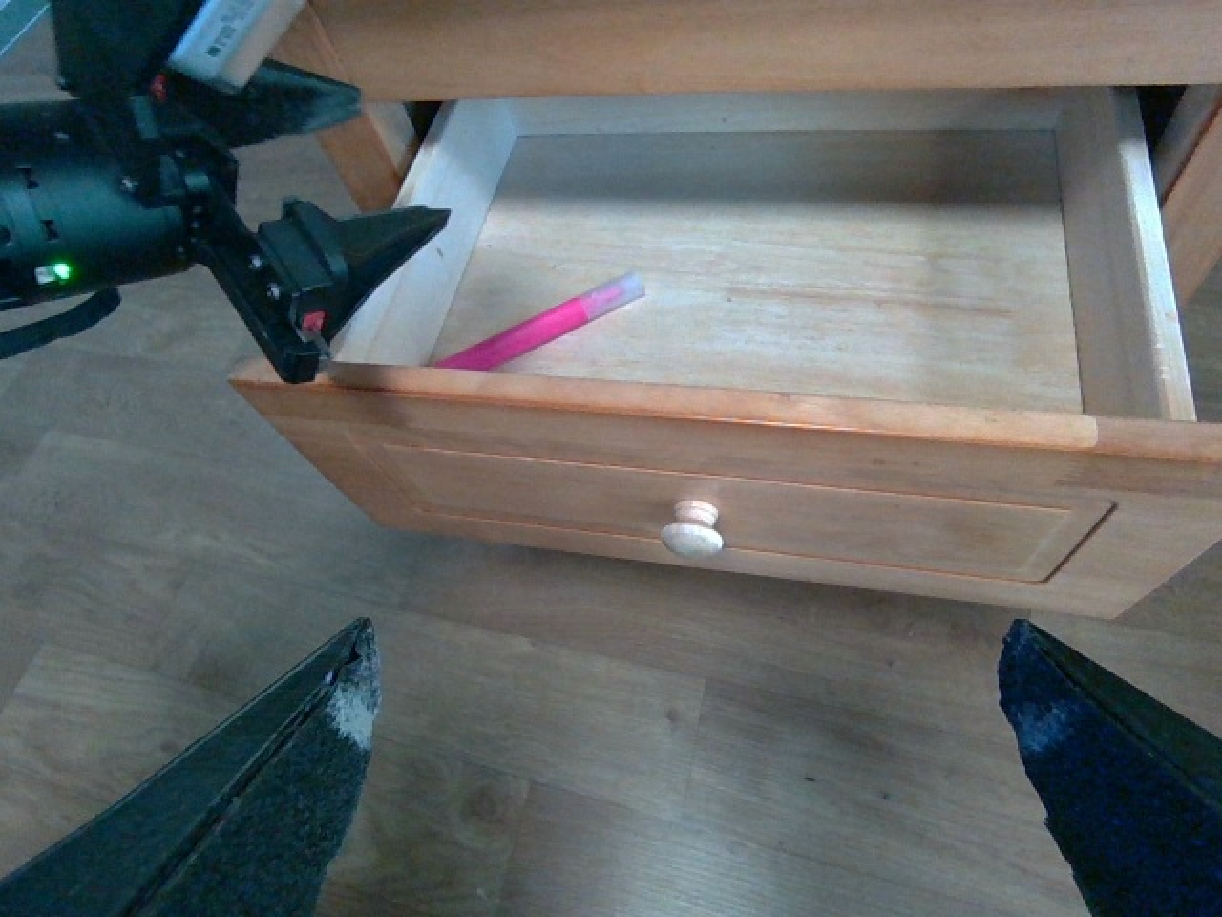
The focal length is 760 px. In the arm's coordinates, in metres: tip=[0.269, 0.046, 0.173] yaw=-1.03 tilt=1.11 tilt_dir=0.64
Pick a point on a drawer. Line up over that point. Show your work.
Drawer: pixel (1127, 251)
Where the gripper would land: (757, 901)
Gap right in the picture ≈ 0.177 m
Gap up in the picture ≈ 0.207 m
Picture right, in the arm's axes = (cos(yaw), sin(yaw)) = (cos(-1.03), sin(-1.03)) = (0.515, -0.857)
Picture up, in the arm's axes = (-sin(yaw), cos(yaw)) = (0.857, 0.515)
Move = gap right * picture right + gap up * picture up = 0.177 * (0.515, -0.857) + 0.207 * (0.857, 0.515) = (0.269, -0.045) m
New position = tip + move = (0.269, 0.046) + (0.269, -0.045) = (0.538, 0.001) m
Length of the move = sqrt(0.269^2 + (-0.045)^2) = 0.273 m
Lined up before the move (within 0.02 m)? 0.273 >= 0.02, so no
